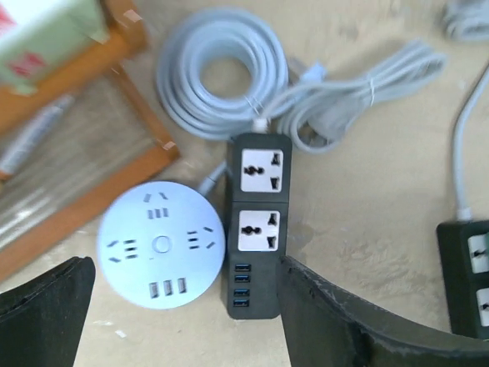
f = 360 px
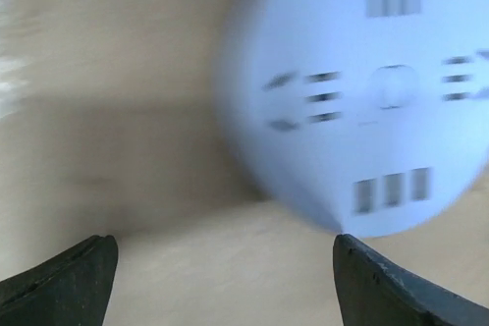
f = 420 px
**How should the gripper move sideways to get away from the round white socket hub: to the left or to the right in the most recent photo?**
left

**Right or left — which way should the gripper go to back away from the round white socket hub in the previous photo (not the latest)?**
right

